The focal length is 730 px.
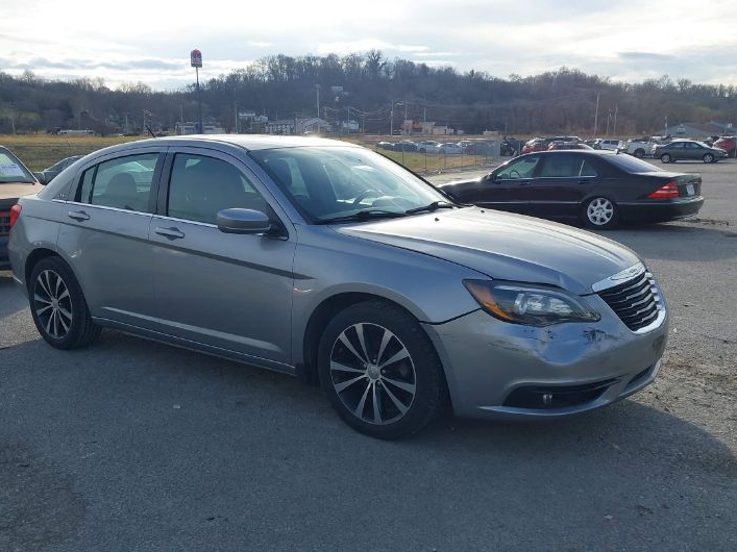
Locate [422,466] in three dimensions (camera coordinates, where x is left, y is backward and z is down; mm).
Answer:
(-283, -3797, 996)

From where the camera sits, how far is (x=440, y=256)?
3.96 meters

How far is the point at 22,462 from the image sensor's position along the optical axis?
3.85 metres

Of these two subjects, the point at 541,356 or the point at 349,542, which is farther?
the point at 541,356

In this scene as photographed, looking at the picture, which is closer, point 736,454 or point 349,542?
point 349,542

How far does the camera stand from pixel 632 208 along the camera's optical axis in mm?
12636

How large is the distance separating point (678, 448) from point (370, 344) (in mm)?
1763

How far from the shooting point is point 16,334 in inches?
253

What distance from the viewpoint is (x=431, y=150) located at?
63.2m

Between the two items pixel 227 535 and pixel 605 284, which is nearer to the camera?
pixel 227 535

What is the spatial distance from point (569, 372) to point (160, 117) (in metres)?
35.4

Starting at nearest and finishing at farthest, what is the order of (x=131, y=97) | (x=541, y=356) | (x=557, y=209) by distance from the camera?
1. (x=541, y=356)
2. (x=557, y=209)
3. (x=131, y=97)

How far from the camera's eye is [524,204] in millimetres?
13505

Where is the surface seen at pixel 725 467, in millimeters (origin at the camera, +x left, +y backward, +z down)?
(-1830, -3782, 984)

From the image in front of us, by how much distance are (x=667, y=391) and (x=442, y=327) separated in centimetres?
201

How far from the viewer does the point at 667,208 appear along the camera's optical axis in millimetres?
12451

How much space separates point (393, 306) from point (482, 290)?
1.65 ft

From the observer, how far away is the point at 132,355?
5.73 metres

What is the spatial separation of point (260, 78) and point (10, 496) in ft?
191

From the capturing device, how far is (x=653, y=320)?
166 inches

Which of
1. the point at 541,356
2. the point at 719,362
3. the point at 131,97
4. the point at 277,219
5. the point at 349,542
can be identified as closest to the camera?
the point at 349,542

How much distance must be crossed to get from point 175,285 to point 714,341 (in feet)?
14.1

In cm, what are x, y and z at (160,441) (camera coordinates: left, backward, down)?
(120, -413, 95)
